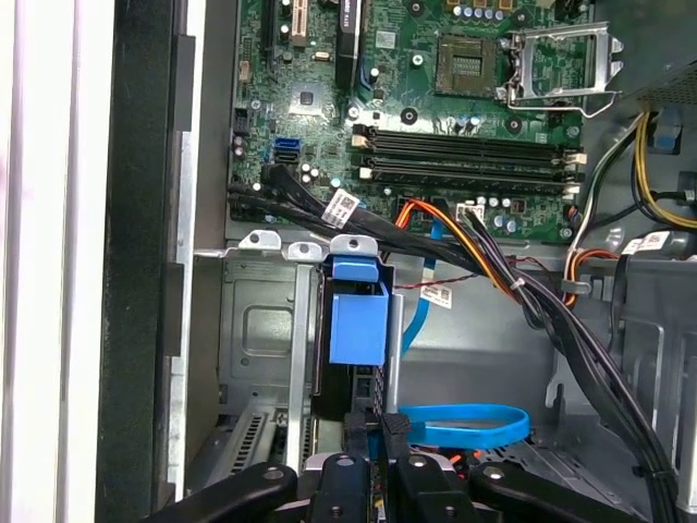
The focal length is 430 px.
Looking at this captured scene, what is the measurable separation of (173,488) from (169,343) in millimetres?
52

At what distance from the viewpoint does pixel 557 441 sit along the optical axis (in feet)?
1.055

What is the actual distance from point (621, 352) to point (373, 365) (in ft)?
0.609

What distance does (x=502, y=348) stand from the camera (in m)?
0.333

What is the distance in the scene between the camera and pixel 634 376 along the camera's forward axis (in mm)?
251

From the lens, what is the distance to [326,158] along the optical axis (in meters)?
0.300

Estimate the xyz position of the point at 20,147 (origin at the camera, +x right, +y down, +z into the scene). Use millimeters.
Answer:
(-236, -87, 308)

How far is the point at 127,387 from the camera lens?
0.142 m

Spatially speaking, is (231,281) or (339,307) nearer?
(339,307)

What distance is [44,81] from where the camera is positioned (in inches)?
12.11

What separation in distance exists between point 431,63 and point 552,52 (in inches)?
3.49

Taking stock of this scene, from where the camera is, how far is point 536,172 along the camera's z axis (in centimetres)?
30.2

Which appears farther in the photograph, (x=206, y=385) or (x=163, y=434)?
(x=206, y=385)

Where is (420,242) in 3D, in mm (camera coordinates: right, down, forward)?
(42, -15, 248)

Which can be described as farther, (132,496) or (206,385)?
(206,385)

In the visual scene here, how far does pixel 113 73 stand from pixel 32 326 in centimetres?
25.5

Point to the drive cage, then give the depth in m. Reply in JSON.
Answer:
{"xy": [263, 327], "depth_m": 0.316}

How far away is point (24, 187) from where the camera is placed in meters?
0.309

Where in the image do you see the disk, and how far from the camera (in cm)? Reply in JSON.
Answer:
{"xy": [358, 327], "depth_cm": 16.3}
